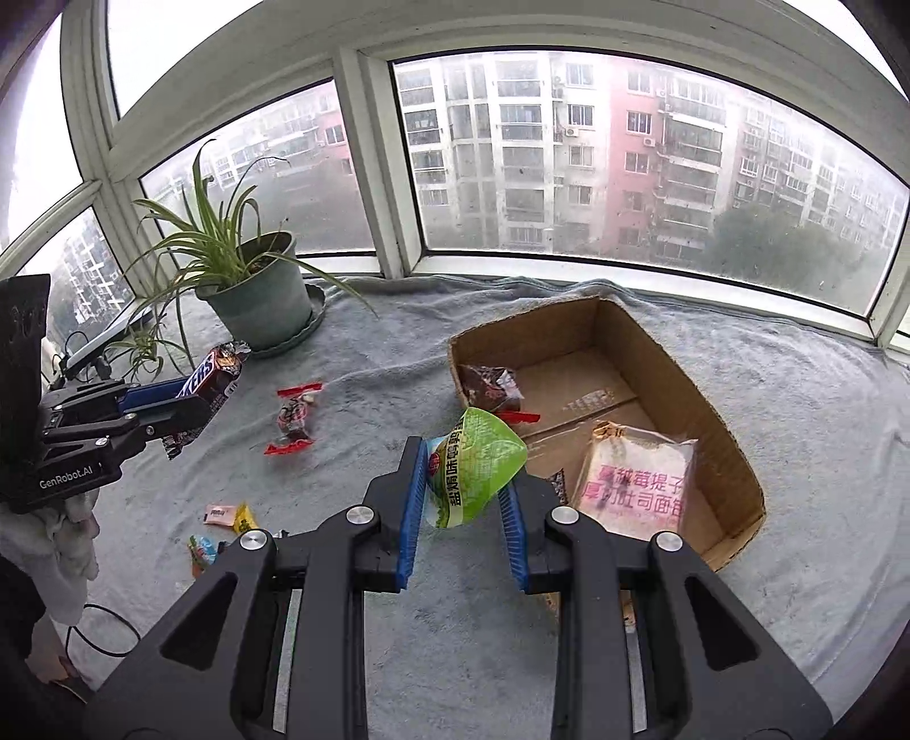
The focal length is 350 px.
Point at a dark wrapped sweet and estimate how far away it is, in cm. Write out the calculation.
Location: (488, 388)
Endpoints: (464, 388), (520, 390)
Apparent size = √((520 − 464)² + (390 − 388)²) = 56 px
Physical size ≈ 4.9 cm
Distance = focal length × physical size / apparent size = 350 × 4.9 / 56 = 30.6 cm
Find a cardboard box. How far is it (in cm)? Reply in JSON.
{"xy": [704, 398], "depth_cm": 21.7}
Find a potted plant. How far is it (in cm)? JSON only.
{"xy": [255, 296], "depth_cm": 35.0}
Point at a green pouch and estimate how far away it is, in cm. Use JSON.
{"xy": [471, 460], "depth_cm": 9.7}
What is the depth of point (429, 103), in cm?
33.4
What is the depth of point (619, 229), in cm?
39.2
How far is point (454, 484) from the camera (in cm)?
9.7
